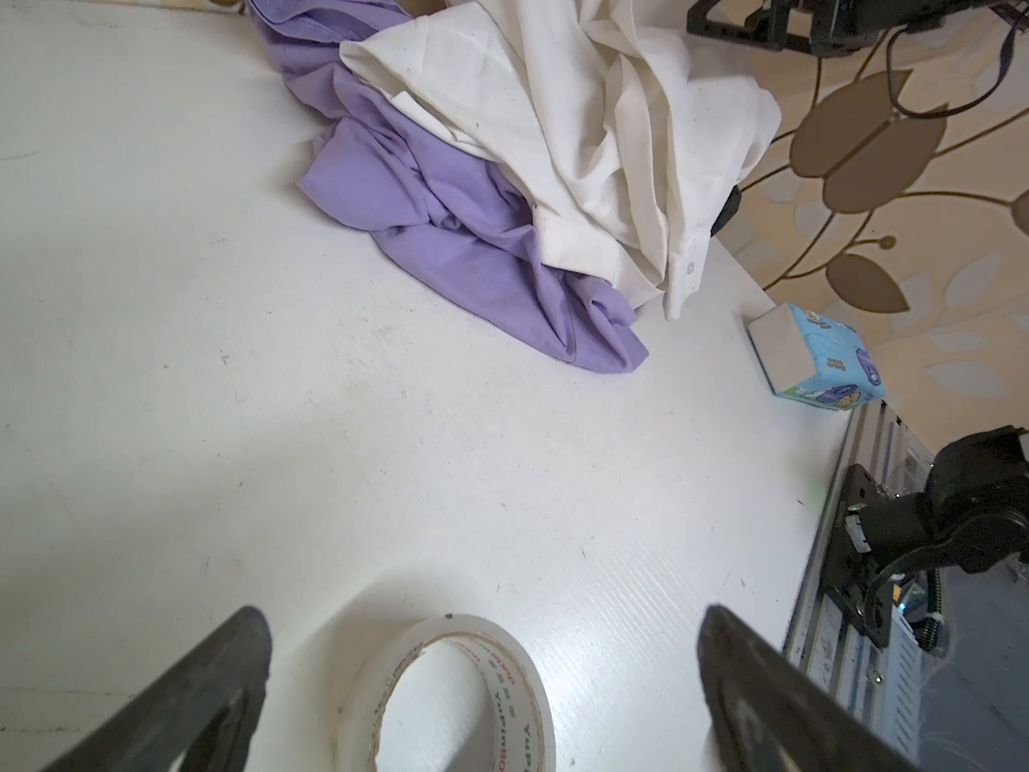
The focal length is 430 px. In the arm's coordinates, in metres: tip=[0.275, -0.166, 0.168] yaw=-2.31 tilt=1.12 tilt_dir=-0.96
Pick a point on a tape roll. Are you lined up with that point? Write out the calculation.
Tape roll: at (451, 695)
Spot straight below the gripper: (361, 672)
Error right in the image ≈ 0.051 m
Error up in the image ≈ -0.008 m
Image right, in the arm's axes = (cos(yaw), sin(yaw)) = (cos(-2.31), sin(-2.31)) = (-0.674, -0.739)
Image up, in the arm's axes = (-sin(yaw), cos(yaw)) = (0.739, -0.674)
Move = error right * image right + error up * image up = 0.051 * (-0.674, -0.739) + (-0.008) * (0.739, -0.674) = (-0.040, -0.032) m
Goal = tip + move = (0.275, -0.166) + (-0.040, -0.032) = (0.235, -0.198) m
Length of the move = sqrt((-0.040)^2 + (-0.032)^2) = 0.051 m
Lined up (within 0.02 m)? 0.051 >= 0.02, so no
